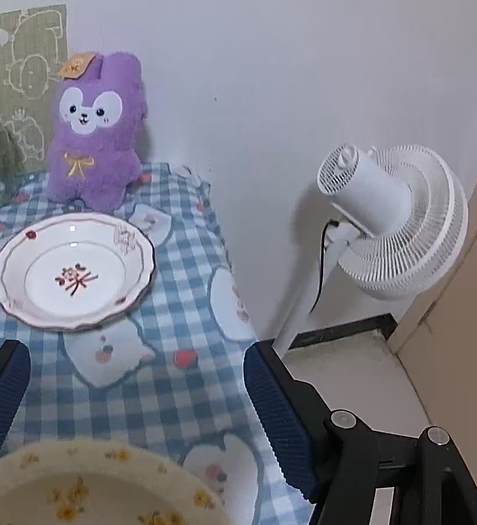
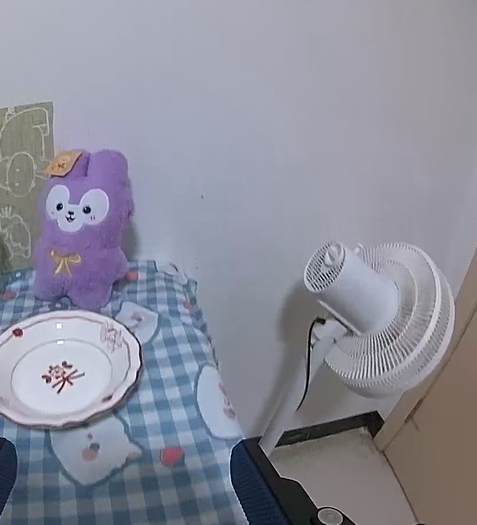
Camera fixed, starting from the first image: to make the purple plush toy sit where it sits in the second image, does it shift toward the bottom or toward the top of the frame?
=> toward the bottom
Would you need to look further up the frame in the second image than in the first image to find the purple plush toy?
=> no
